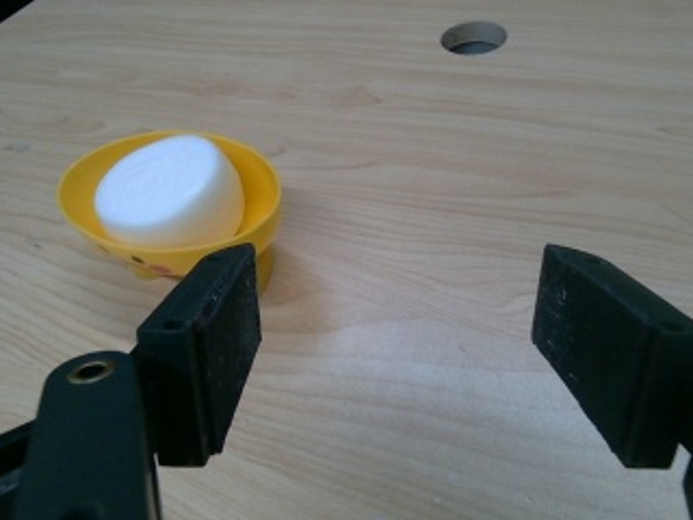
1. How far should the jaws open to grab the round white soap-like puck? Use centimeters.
6.6cm wide.
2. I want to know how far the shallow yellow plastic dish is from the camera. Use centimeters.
The shallow yellow plastic dish sits about 20.6cm away.
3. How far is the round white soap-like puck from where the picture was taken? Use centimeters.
20.6cm from the camera.
